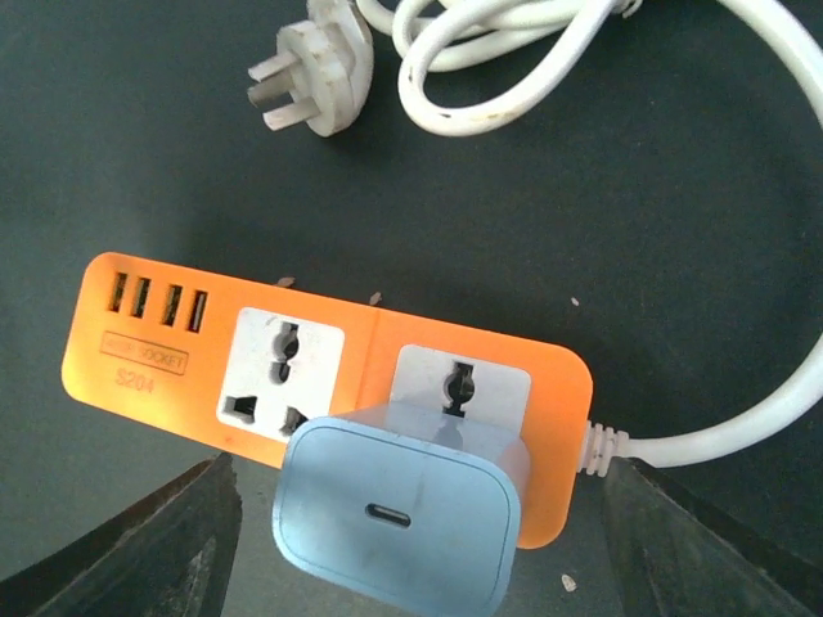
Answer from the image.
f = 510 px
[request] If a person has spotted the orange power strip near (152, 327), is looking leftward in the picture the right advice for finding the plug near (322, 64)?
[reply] no
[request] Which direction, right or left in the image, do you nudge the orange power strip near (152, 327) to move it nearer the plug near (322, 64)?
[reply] right
